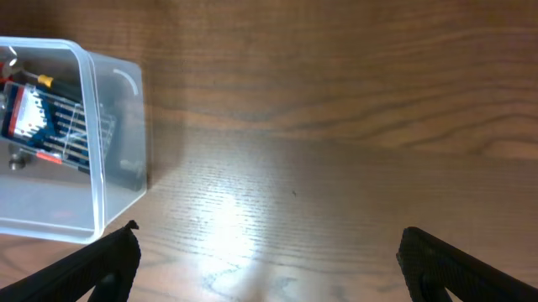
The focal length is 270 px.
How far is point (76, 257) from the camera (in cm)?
7.0
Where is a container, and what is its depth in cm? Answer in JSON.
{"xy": [73, 128], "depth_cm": 32.4}
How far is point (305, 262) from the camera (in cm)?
33.7
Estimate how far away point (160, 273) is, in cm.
37.7
